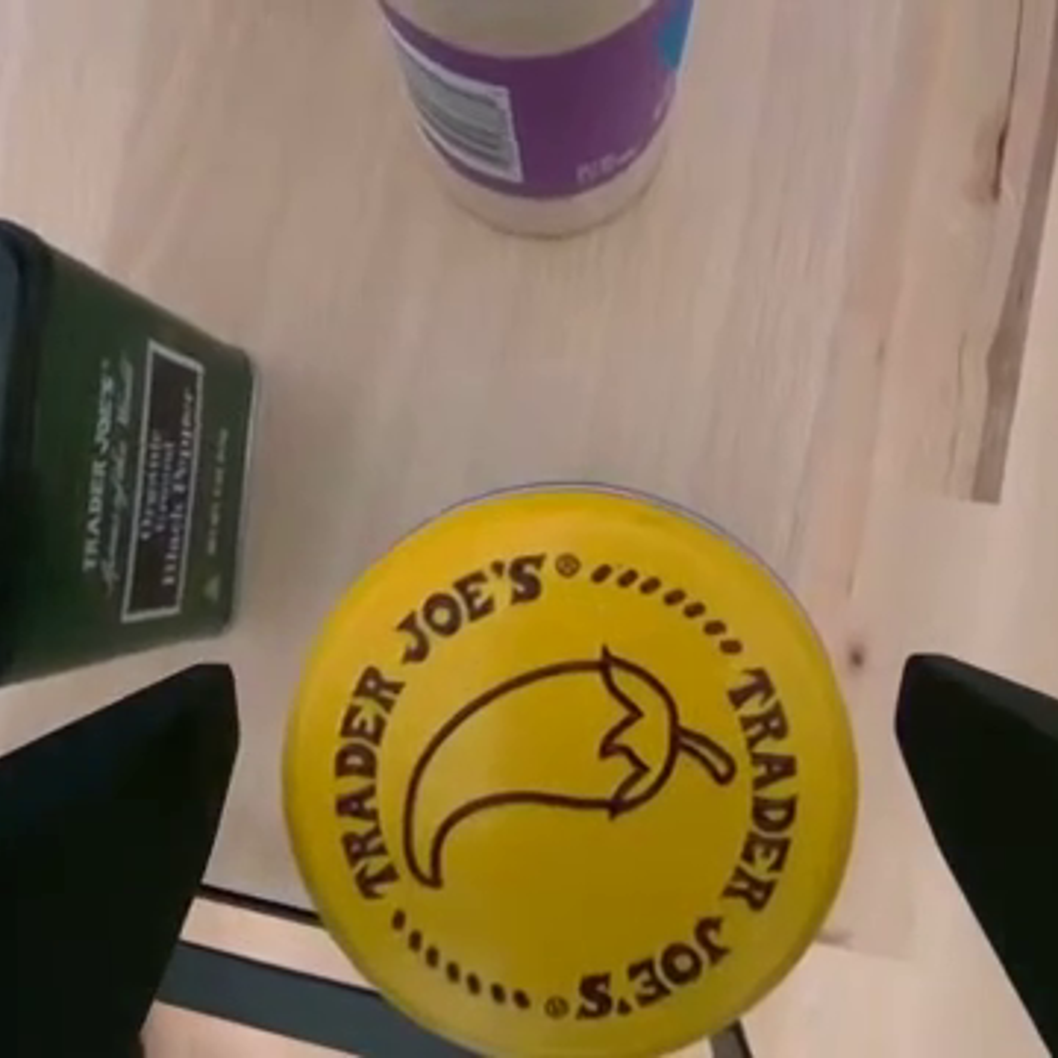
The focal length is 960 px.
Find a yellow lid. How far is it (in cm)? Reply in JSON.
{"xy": [568, 747], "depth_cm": 7.5}
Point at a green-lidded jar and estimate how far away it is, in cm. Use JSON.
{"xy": [13, 415], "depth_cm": 11.2}
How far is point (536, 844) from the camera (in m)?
0.075
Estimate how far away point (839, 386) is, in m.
0.323
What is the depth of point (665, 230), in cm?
18.3
